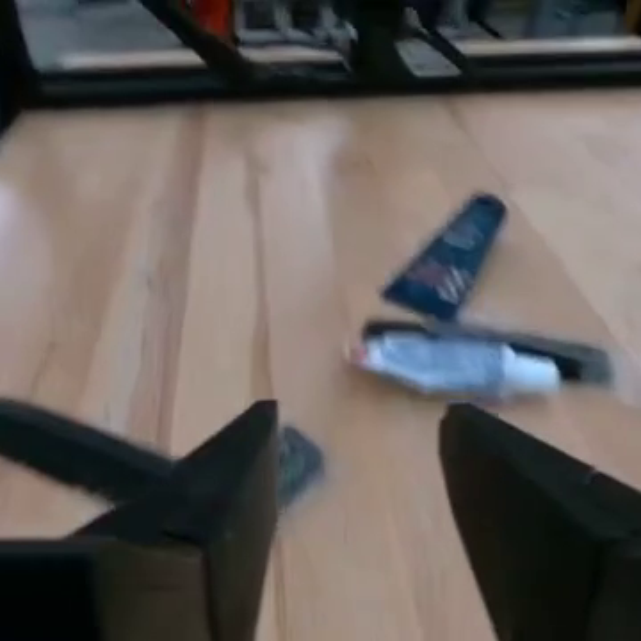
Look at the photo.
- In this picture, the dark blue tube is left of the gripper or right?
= right
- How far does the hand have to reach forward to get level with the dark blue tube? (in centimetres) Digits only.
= 25.6
